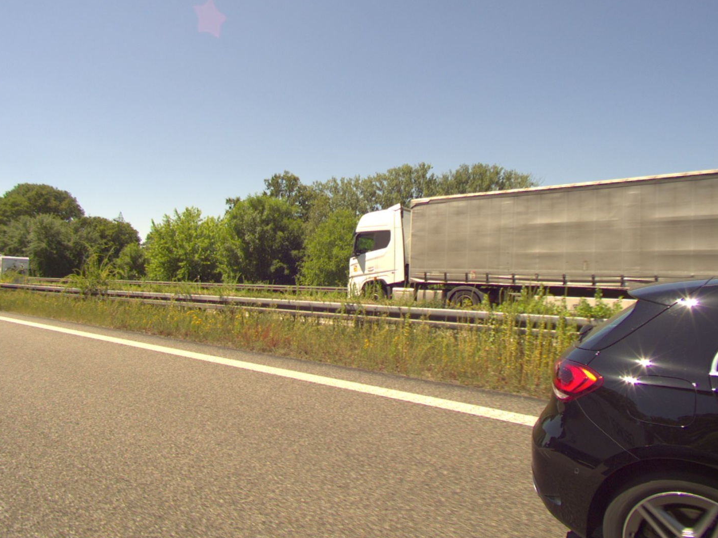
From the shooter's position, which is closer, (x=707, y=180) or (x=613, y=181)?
(x=707, y=180)

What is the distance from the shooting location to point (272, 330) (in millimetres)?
10276

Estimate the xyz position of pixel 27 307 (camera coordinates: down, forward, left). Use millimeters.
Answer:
(1260, 16048, 11094)

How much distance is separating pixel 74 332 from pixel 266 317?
4.69 metres

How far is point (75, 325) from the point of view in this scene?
12666mm

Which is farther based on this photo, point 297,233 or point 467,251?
point 297,233

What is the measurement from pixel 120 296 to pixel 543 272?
12.4 meters

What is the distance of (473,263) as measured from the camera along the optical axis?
16.5 meters

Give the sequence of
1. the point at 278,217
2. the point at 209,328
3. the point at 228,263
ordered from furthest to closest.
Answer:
1. the point at 278,217
2. the point at 228,263
3. the point at 209,328

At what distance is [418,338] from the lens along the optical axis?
8673 mm

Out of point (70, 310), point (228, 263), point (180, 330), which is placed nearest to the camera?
point (180, 330)

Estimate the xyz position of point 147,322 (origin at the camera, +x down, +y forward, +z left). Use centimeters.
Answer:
(123, 1158, 500)

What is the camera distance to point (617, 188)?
46.7 feet

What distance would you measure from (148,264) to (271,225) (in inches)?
918

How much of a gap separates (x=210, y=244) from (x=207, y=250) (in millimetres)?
995

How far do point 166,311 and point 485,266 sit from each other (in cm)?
967

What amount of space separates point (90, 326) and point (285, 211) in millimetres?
37459

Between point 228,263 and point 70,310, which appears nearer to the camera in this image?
point 70,310

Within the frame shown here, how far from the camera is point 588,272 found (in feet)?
47.6

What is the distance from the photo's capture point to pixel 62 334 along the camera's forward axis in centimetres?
1094

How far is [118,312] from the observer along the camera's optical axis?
13.7 meters

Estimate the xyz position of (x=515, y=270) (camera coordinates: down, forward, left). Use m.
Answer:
(0.02, 15.82, -4.75)

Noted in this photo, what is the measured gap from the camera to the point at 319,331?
9.41 m
